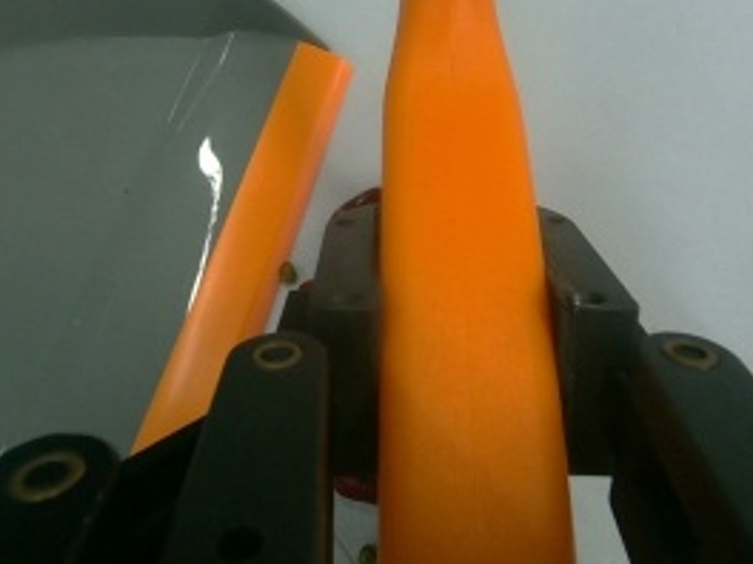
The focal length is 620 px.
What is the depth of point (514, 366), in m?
0.078
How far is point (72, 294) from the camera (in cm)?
15.0
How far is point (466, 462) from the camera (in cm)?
7.2
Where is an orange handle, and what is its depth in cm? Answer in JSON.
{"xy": [472, 465], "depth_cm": 7.1}
